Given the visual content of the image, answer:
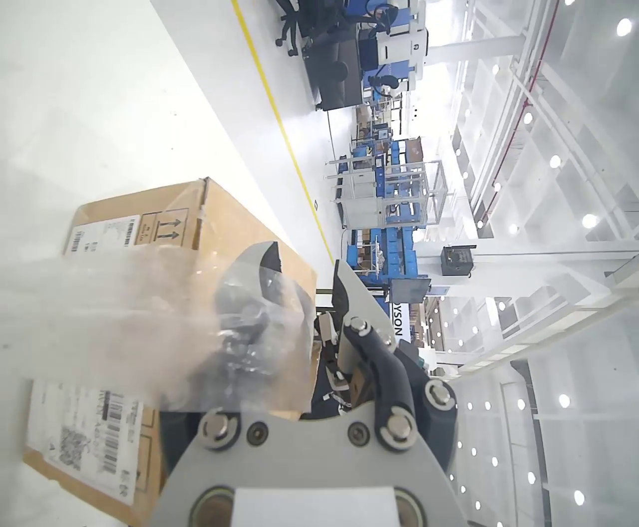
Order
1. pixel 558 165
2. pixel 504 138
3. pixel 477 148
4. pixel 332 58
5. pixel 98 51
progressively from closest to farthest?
pixel 98 51
pixel 332 58
pixel 558 165
pixel 504 138
pixel 477 148

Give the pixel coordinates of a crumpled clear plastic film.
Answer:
(150, 319)

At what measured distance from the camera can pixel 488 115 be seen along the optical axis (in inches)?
194.02

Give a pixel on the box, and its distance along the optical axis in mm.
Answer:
(165, 225), 177 mm

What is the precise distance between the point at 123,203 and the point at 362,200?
168.48 inches

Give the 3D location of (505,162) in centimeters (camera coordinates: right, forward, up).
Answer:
(419.8, 490.7, 221.7)

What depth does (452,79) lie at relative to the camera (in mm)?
5187

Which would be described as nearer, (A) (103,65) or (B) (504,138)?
(A) (103,65)

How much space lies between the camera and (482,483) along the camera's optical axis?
498.2cm

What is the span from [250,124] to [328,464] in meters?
2.051

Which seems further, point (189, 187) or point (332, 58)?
point (332, 58)

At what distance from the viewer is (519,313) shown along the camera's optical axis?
4.976 meters

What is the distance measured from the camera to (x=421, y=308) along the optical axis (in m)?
6.518

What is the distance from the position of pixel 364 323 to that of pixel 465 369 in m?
7.525

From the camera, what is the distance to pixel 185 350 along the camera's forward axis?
75 mm

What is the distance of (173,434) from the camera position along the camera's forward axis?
0.061 m

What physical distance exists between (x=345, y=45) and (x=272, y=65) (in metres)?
1.169

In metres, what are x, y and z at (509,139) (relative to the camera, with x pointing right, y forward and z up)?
(4.004, 4.551, 2.541)

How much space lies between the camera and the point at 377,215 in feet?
14.749
